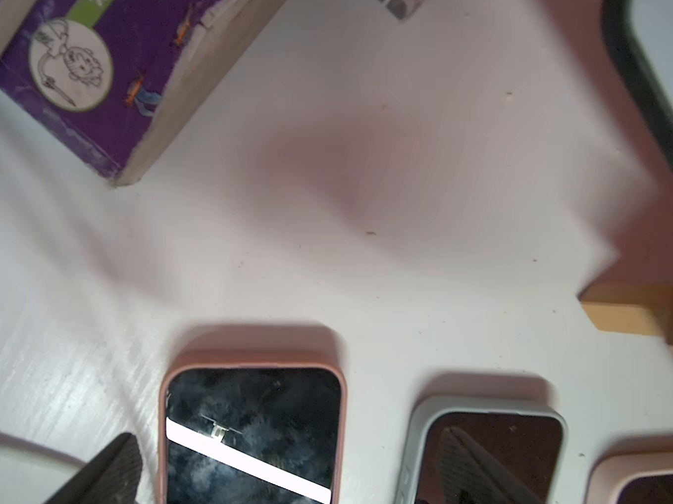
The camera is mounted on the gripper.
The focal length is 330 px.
Q: Distance of pixel (400, 214) from the lens in millimeters? Number only.
A: 148
Q: How far away from the viewer does pixel (256, 294) sit in millimeters? Number only.
A: 135
Q: Distance from camera: which is greater, pixel (632, 235) or pixel (395, 365)?
A: pixel (632, 235)
Q: Not the pixel distance, the real one: how far is pixel (395, 365) from pixel (518, 76) in millimeters? Number only.
A: 128
Q: How far does pixel (509, 197) lie from the point of view of this shot in millimeters? Number only.
A: 160
Q: Pixel (518, 76): more than 100 mm from the lens or not?
A: Yes
